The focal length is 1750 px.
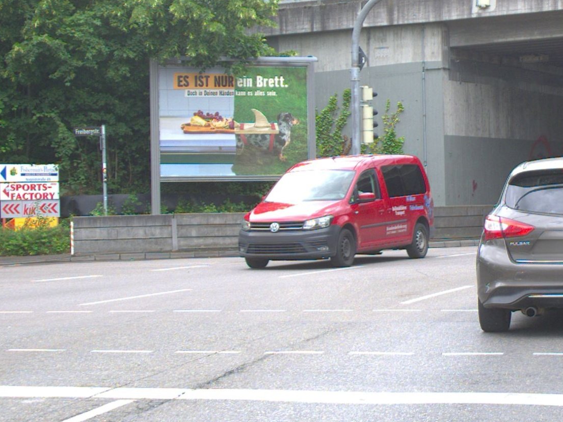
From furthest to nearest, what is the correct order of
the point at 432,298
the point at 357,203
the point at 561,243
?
the point at 357,203
the point at 432,298
the point at 561,243

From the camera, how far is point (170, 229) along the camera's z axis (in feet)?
121

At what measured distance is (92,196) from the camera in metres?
40.5

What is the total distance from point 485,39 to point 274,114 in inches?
269

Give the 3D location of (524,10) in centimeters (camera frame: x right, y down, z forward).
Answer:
(595, -489, 4264)

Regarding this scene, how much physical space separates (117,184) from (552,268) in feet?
91.9

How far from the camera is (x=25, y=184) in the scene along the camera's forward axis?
40.1m

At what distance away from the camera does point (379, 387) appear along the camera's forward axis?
11592 millimetres

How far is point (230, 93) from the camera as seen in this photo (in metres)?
40.1

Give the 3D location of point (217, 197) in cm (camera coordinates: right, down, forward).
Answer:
(-149, -32, 4066)

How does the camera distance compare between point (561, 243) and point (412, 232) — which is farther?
point (412, 232)

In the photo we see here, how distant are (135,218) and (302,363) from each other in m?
24.0

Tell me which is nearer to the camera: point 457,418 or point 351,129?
point 457,418

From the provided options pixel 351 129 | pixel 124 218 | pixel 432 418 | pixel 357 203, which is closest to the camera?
pixel 432 418

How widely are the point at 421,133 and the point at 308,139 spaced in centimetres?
491

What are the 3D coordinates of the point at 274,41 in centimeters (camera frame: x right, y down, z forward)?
(-17, -383, 3973)

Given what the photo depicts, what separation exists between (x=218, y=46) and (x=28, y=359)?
2556 centimetres

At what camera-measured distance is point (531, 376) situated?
12.1 metres

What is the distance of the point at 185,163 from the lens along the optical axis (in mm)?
39779

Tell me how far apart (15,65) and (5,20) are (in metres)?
1.89

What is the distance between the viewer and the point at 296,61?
133 feet

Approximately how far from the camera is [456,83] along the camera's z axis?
144 ft
